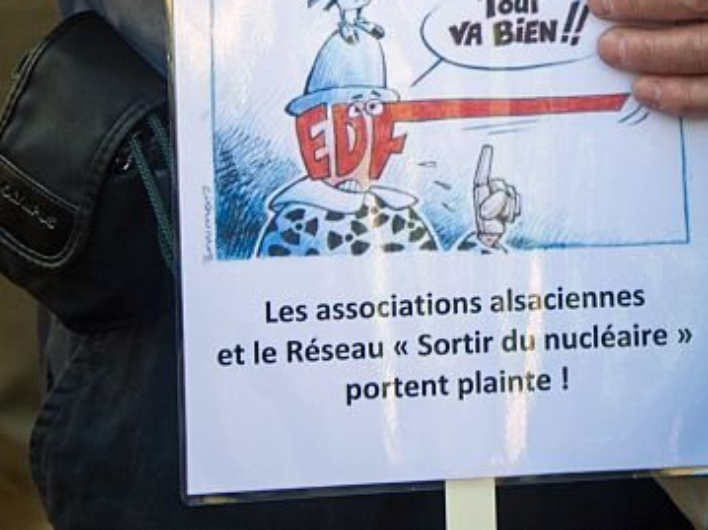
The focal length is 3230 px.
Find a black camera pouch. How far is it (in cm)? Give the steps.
Position in the image: (81, 180)
Endpoints: (77, 14), (89, 330)
Size in pixels = √((89 - 77)² + (330 - 14)²) = 316 px
Physical size ≈ 12.9 cm
Depth = focal length · physical size / size in pixels = 3230 · 12.9 / 316 = 131.9 cm
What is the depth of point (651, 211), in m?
1.249
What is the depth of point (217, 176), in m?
1.240
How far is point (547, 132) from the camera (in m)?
1.245
